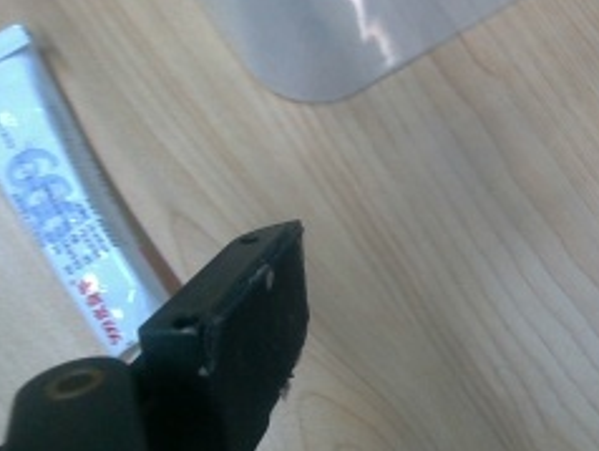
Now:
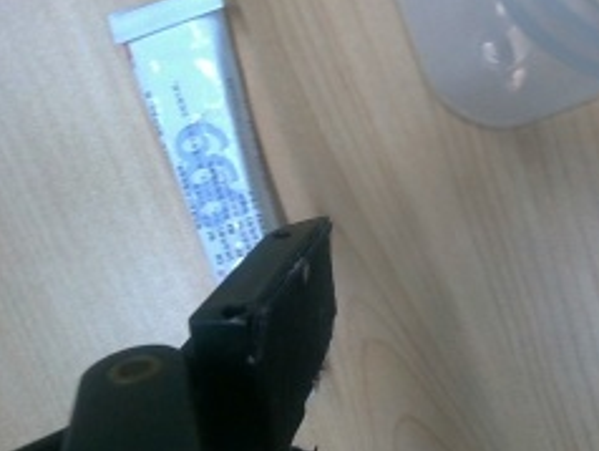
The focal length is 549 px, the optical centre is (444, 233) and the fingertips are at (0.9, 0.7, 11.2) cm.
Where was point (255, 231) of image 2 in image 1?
[99, 235]
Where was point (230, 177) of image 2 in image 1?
[64, 191]
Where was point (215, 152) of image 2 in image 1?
[46, 173]
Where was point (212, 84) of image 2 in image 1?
[34, 113]
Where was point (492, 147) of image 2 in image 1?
[328, 120]
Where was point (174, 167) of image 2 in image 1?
[9, 195]
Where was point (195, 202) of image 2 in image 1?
[35, 223]
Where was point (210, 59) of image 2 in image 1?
[27, 91]
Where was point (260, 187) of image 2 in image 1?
[103, 199]
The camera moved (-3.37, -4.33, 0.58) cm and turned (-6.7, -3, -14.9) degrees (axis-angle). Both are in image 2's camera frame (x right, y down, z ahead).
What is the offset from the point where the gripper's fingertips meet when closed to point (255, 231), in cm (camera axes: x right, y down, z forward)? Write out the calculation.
Same point in image 1: (99, 235)
Lens distortion: small
Corrected for the turn = (99, 235) rotated by (6.7, 3, 14.9) degrees = (152, 88)
Parallax in y = 88 - 231 = -143 px
Pixels from centre = 88 - 233 = -145 px
Depth = (focal length * move down - pixels from centre * move ahead) / parallax = (549 * (-4.33) - (-145) * 0.58) / (-143) = (-2377.17 - (-84.1)) / (-143) = -2293.07 / (-143) = 16.0 cm
Right of the camera = (x - centre x) * depth / focal length = (255 - 444) * 16.0 / 549 = -5.5 cm
Down from the camera = (y - centre y) * depth / focal length = (231 - 233) * 16.0 / 549 = -0.1 cm
Offset = (right, down, depth) - fingertips = (-5.5, -0.1, 16.0) - (0.9, 0.7, 11.2) = (-6.4, -0.8, 4.8) cm
Would the fingertips close on that exact spot? no
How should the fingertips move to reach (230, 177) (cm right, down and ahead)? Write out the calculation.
Same point in image 1: (64, 191)
Lens distortion: small
Corrected for the turn = (64, 191) rotated by (6.7, 3, 14.9) degrees = (127, 36)
Parallax in y = 36 - 177 = -141 px
Pixels from centre = 36 - 233 = -197 px
Depth = (focal length * move down - pixels from centre * move ahead) / parallax = (549 * (-4.33) - (-197) * 0.58) / (-141) = (-2377.17 - (-114.26)) / (-141) = -2262.91 / (-141) = 16.0 cm
Right of the camera = (x - centre x) * depth / focal length = (230 - 444) * 16.0 / 549 = -6.2 cm
Down from the camera = (y - centre y) * depth / focal length = (177 - 233) * 16.0 / 549 = -1.6 cm
Offset = (right, down, depth) - fingertips = (-6.2, -1.6, 16.0) - (0.9, 0.7, 11.2) = (-7.1, -2.3, 4.8) cm
Would the fingertips close on that exact spot? no
